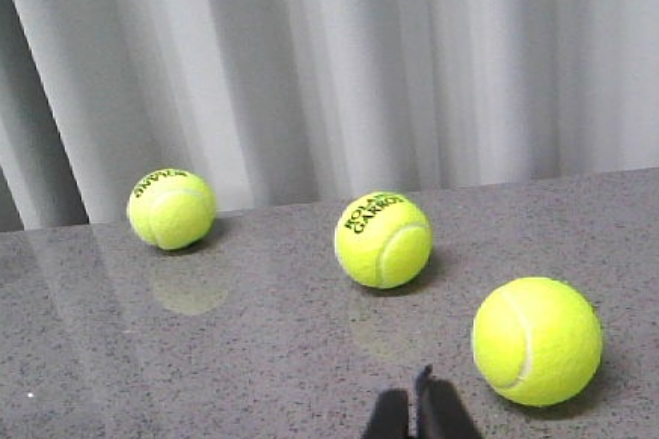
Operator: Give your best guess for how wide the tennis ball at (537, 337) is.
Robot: It's about 0.065 m across.
